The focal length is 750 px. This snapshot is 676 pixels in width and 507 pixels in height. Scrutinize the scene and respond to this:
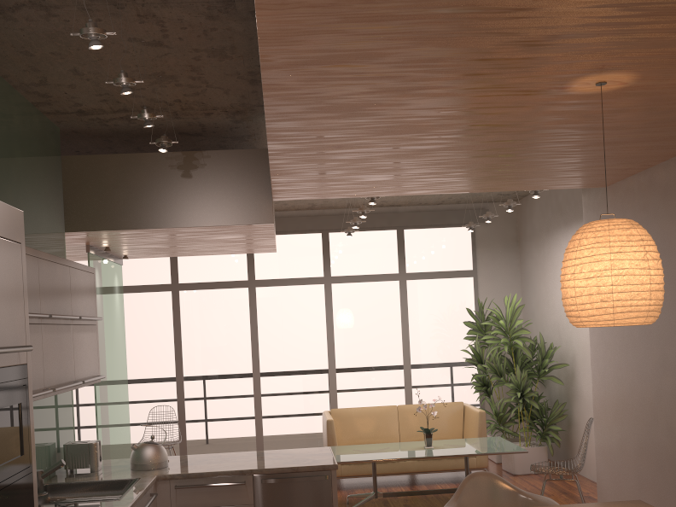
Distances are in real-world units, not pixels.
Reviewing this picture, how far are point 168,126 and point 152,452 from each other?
8.04 feet

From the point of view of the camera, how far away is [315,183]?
5.20 metres

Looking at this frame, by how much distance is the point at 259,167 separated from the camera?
19.0 ft

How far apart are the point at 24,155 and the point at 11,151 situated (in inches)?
9.1

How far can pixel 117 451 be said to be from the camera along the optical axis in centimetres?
696

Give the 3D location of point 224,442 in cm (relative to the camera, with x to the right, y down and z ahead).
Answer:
(-151, 252, 985)

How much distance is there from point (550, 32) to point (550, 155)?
209 cm

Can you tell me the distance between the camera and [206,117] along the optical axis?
564 cm

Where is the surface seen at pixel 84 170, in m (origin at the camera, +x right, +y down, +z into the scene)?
(-1.90, -0.62, 5.70)

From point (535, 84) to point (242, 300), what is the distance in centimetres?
724

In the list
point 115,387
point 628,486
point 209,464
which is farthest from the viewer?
point 115,387

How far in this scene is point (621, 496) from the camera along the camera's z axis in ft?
18.8

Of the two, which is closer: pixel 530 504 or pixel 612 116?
pixel 612 116

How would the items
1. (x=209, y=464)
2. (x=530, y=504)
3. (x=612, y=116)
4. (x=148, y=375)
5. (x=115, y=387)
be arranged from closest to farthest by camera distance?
1. (x=612, y=116)
2. (x=530, y=504)
3. (x=209, y=464)
4. (x=115, y=387)
5. (x=148, y=375)

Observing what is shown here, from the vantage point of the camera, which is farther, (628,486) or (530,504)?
(628,486)

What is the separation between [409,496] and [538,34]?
5.97m

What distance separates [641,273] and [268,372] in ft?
24.4

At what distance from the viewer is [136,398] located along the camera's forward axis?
9.83 meters

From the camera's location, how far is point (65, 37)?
4.05m

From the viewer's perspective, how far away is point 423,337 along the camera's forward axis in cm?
1018

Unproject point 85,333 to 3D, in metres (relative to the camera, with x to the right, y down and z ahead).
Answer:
(-1.55, 0.49, 4.57)

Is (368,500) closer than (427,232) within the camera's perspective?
Yes

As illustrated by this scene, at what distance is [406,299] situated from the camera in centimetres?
1021
